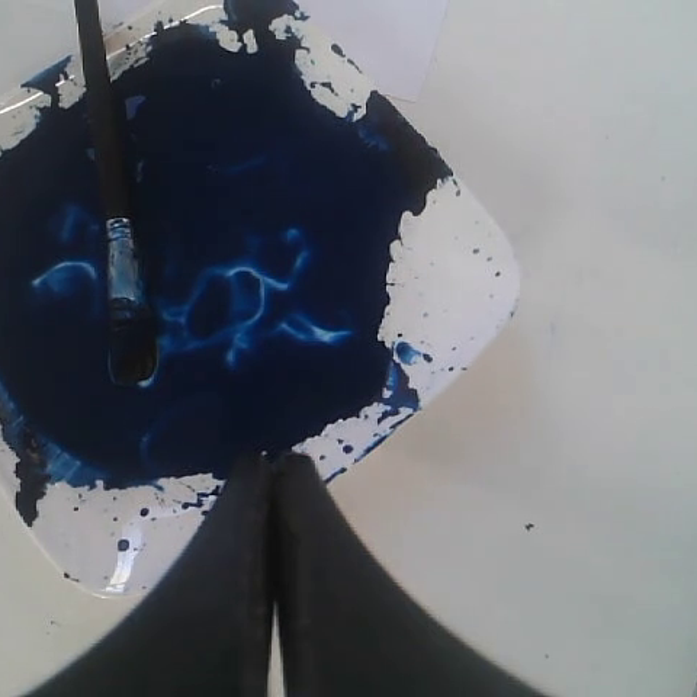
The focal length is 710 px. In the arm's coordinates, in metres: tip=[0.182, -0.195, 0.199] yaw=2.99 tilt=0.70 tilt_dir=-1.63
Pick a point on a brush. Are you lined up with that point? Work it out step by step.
Brush: at (134, 323)
Where the gripper would land if lowered vertically: (301, 545)
Offset right in the image ≈ -0.074 m
Offset up in the image ≈ 0.096 m
Image right, in the arm's axes = (cos(yaw), sin(yaw)) = (cos(2.99), sin(2.99)) = (-0.989, 0.151)
Image up, in the arm's axes = (-sin(yaw), cos(yaw)) = (-0.151, -0.989)
Move = offset right × image right + offset up × image up = -0.074 × (-0.989, 0.151) + 0.096 × (-0.151, -0.989) = (0.059, -0.106) m
New position = tip + move = (0.182, -0.195) + (0.059, -0.106) = (0.241, -0.301) m
Distance to move = √(0.059² + (-0.106)²) = 0.121 m
Lined up (within 0.02 m)? 0.121 ≥ 0.02, so no
